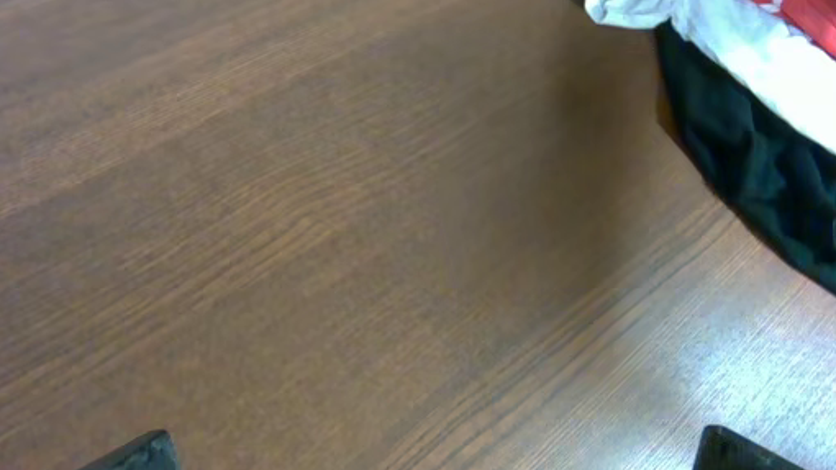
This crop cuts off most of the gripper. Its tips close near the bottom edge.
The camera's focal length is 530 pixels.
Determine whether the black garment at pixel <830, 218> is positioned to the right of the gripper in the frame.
yep
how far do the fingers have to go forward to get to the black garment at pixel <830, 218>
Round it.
12 inches along the approach axis.
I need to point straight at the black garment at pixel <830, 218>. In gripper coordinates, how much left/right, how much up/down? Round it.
Go 12 inches to the right and 3 inches down.
